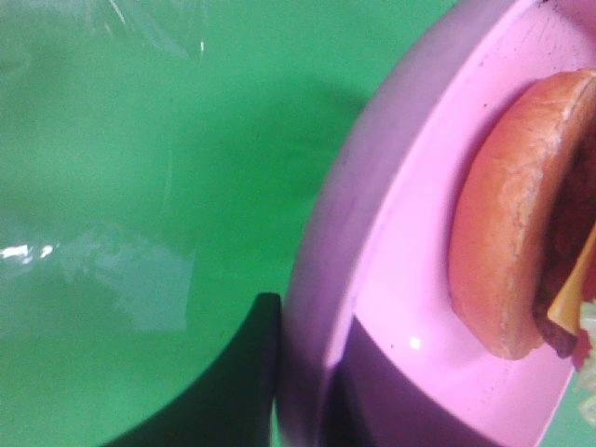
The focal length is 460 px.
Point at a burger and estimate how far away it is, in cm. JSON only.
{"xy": [507, 233], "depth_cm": 13.9}
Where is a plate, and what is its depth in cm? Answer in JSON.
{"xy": [410, 279], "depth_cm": 14.5}
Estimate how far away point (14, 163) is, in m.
0.179
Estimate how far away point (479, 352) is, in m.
0.178
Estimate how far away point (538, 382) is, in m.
0.199
